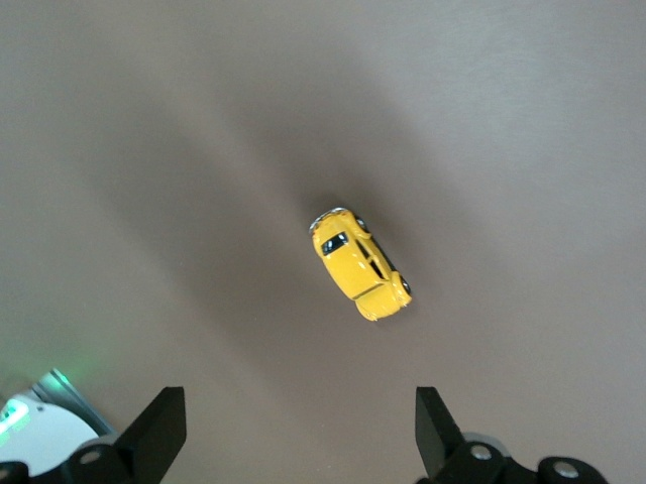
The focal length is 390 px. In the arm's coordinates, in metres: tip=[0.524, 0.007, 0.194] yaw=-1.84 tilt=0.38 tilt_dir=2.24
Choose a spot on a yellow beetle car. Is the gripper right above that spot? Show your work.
Yellow beetle car: pixel (357, 264)
Going straight down, the gripper lands at: (361, 242)
Gap right in the picture ~ -0.001 m
Gap up in the picture ~ -0.015 m
Picture right, in the arm's axes = (cos(yaw), sin(yaw)) = (cos(-1.84), sin(-1.84)) = (-0.266, -0.964)
Picture up, in the arm's axes = (-sin(yaw), cos(yaw)) = (0.964, -0.266)
Move = gap right * picture right + gap up * picture up = -0.001 * (-0.266, -0.964) + (-0.015) * (0.964, -0.266) = (-0.014, 0.005) m
Target = tip + move = (0.524, 0.007) + (-0.014, 0.005) = (0.510, 0.012) m
Length of the move = sqrt((-0.014)**2 + 0.005**2) = 0.015 m
Lined up (within 0.02 m)? 0.015 < 0.02, so yes
